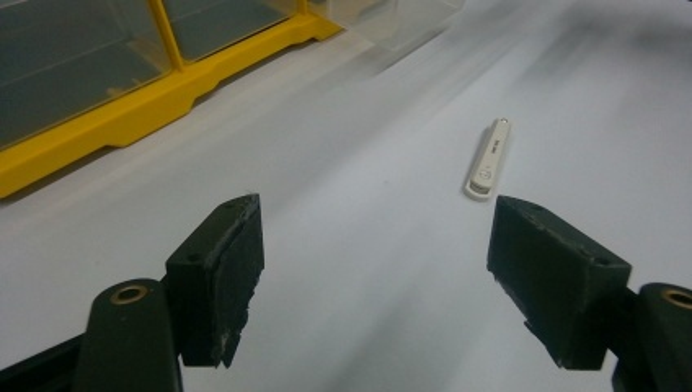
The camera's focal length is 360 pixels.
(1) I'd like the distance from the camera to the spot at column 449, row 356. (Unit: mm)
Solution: 163 mm
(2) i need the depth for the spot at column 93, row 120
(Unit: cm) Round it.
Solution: 22 cm
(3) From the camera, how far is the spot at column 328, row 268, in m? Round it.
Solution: 0.19 m
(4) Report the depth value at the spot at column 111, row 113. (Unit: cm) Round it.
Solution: 22 cm
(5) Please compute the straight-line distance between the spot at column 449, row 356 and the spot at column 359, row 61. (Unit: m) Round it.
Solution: 0.24 m
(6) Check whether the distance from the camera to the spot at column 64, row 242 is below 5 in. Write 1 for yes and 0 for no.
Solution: 0
